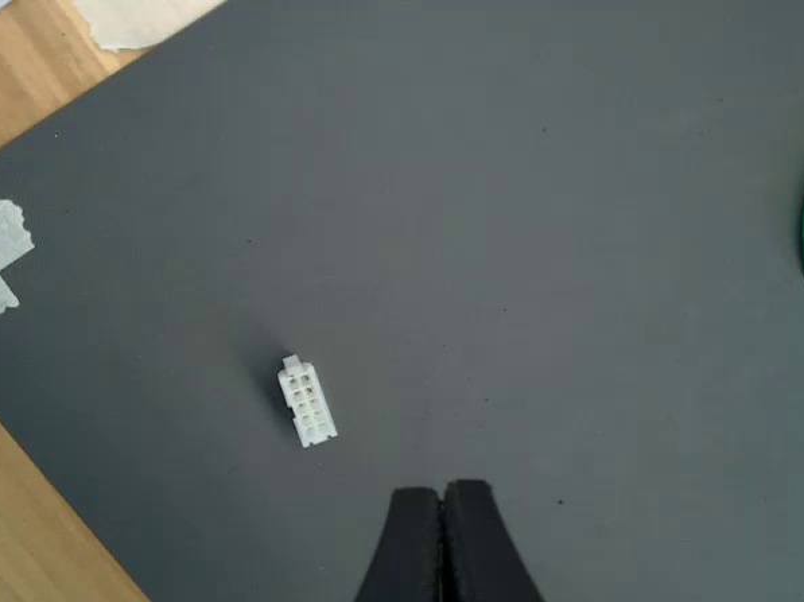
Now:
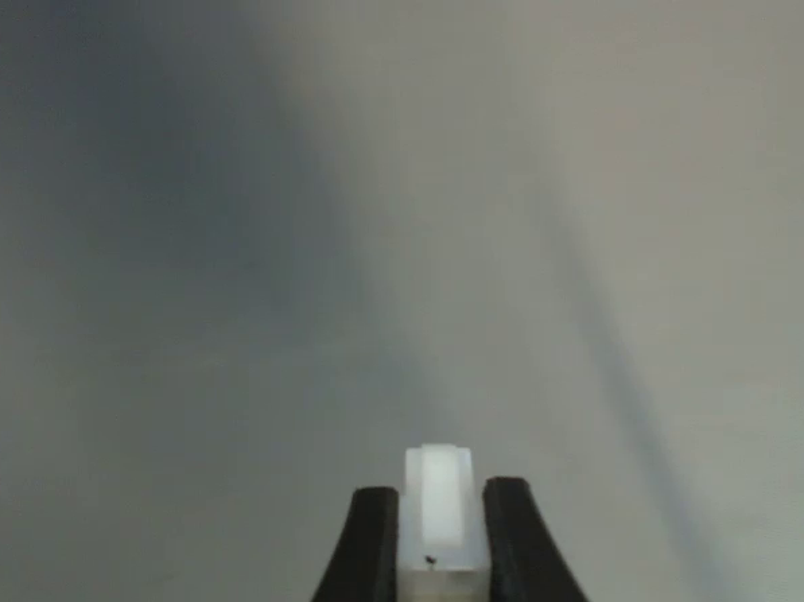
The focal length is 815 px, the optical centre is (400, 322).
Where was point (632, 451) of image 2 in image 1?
[514, 320]
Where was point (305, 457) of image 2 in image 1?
[322, 362]
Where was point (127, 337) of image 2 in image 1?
[206, 297]
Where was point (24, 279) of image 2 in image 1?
[144, 270]
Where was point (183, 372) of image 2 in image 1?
[242, 315]
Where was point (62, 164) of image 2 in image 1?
[164, 196]
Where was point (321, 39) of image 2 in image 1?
[295, 108]
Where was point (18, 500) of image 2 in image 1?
[142, 430]
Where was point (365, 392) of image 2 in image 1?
[351, 309]
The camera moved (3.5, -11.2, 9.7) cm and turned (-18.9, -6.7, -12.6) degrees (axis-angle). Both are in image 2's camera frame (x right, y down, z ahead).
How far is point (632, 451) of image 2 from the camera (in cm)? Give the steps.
Same point in image 1: (514, 320)
Lens distortion: small
Corrected for the turn = (514, 320) rotated by (18.9, 6.7, 12.6) degrees = (651, 78)
Shift in y = 78 - 451 = -373 px
Pixels from centre = 78 - 322 = -244 px
Depth = (focal length * move down - pixels from centre * move ahead) / shift = (815 * (-11.2) - (-244) * 9.7) / (-373) = (-9128 - (-2366.8)) / (-373) = -6761.2 / (-373) = 18.1 cm
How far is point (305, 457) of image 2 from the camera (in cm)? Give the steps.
Same point in image 1: (322, 362)
Lens distortion: small
Corrected for the turn = (322, 362) rotated by (18.9, 6.7, 12.6) degrees = (440, 81)
Shift in y = 81 - 457 = -376 px
Pixels from centre = 81 - 322 = -241 px
Depth = (focal length * move down - pixels from centre * move ahead) / shift = (815 * (-11.2) - (-241) * 9.7) / (-376) = (-9128 - (-2337.7)) / (-376) = -6790.3 / (-376) = 18.1 cm
